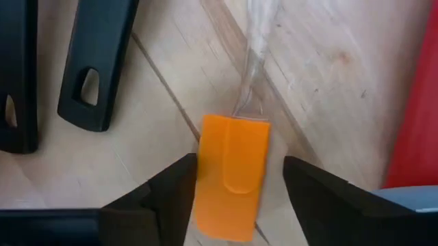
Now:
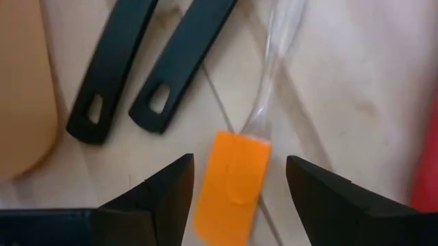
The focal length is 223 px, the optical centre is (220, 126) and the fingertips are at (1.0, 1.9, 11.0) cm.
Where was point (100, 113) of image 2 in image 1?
[15, 114]
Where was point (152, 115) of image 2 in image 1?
[87, 110]
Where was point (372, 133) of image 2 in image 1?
[349, 86]
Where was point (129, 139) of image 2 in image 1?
[68, 140]
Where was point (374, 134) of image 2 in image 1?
[351, 86]
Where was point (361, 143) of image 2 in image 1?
[336, 100]
